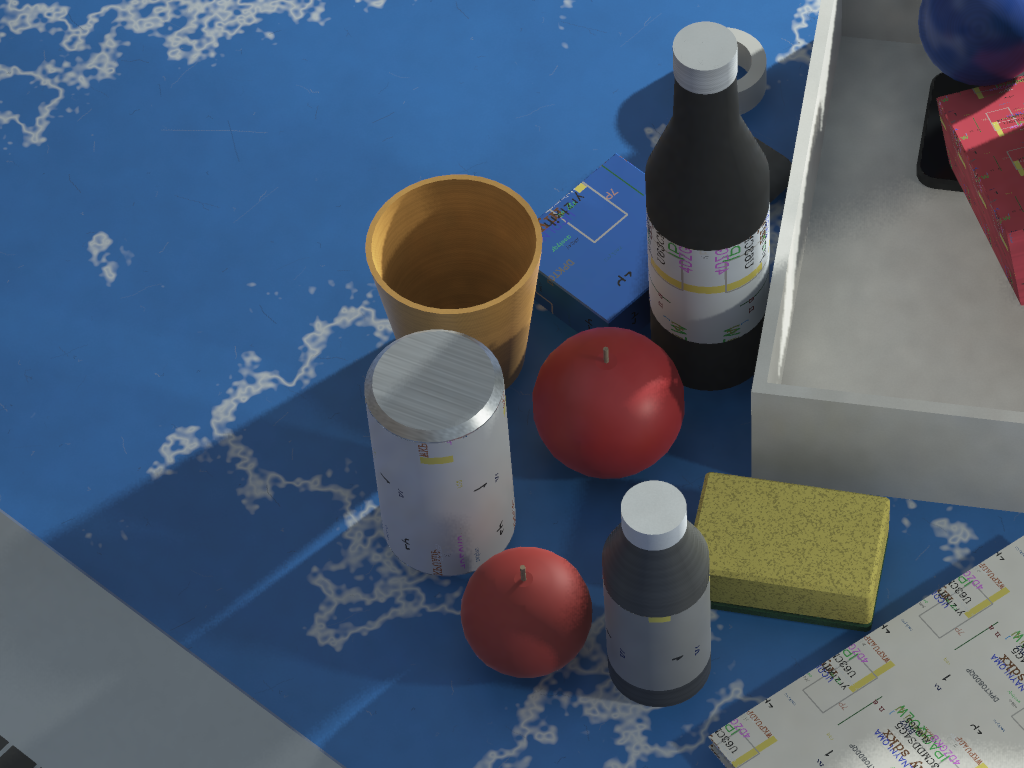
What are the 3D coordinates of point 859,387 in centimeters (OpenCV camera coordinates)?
(17.5, 0.2, 199.5)

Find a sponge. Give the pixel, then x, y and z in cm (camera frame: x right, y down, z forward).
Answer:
(793, 550), at (13.5, 8.0, 190.3)

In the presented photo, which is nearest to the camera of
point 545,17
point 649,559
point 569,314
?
point 649,559

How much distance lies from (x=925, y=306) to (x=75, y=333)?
1.437 feet

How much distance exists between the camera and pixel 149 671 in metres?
1.91

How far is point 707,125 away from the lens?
1856mm

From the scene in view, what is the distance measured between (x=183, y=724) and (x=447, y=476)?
0.572 ft

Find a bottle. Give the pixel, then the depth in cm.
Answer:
(657, 598), 181.8 cm

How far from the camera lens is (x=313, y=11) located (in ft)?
7.11

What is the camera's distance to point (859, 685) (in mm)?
1884

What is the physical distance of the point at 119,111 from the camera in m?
2.13

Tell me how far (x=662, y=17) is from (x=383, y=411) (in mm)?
392

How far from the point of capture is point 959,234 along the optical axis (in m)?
2.05

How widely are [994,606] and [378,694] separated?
0.30 meters

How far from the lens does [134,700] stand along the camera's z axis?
189.7cm

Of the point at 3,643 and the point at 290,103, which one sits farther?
the point at 290,103

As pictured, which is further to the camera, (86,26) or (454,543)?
(86,26)

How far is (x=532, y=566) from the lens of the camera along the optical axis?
187.6cm

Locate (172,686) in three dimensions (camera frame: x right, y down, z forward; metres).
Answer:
(-0.163, 0.145, 1.900)
